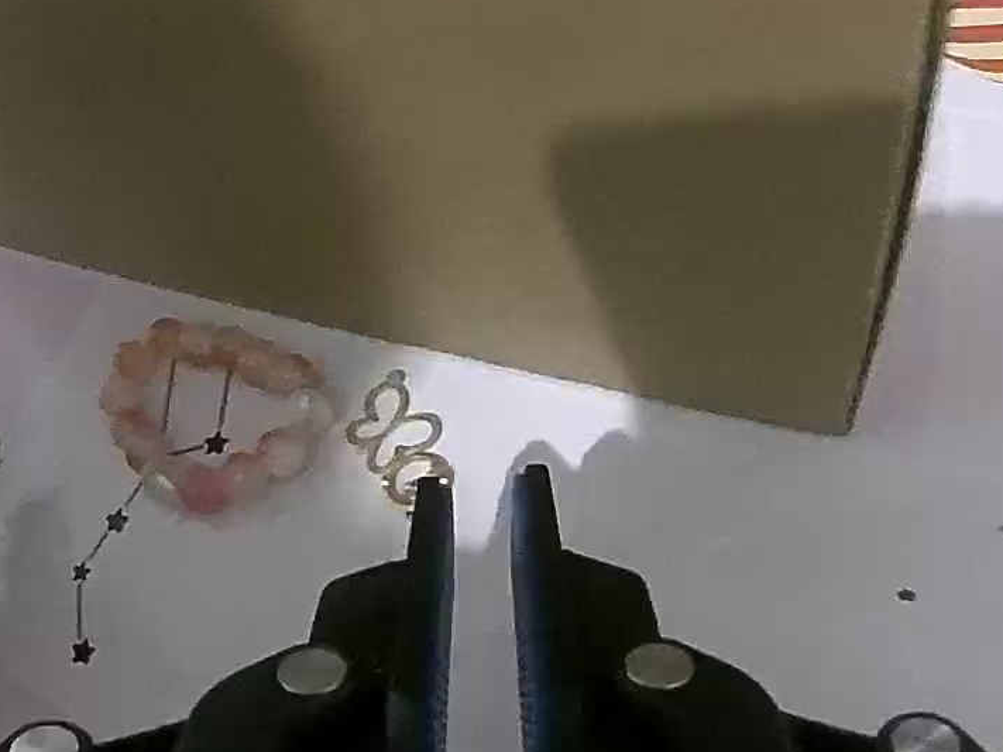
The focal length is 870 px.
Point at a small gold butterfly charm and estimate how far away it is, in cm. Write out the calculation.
Position in the image: (399, 439)
Opposite edges: (366, 464), (435, 415)
Size in pixels = √((435 - 366)² + (464 - 415)²) = 85 px
Actual size ≈ 1.7 cm
Depth = focal length × actual size / size in pixels = 870 × 1.7 / 85 = 17.4 cm
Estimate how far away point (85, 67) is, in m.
0.14
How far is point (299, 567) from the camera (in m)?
0.16
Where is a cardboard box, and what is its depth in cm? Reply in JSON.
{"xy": [533, 6], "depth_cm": 9.2}
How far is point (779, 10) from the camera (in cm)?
8.1
